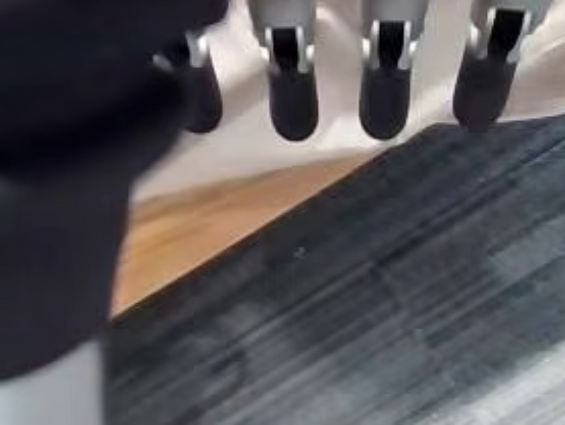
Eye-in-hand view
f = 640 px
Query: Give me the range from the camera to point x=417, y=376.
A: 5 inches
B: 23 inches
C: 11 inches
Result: B
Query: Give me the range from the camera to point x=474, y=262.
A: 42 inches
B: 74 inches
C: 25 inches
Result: C
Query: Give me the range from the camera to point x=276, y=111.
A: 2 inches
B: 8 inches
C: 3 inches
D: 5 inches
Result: B
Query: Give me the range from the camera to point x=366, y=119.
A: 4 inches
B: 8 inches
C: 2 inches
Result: B
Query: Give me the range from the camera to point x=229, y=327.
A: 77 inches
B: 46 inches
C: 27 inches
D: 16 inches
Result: C
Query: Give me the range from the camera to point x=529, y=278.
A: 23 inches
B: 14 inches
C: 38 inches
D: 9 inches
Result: A
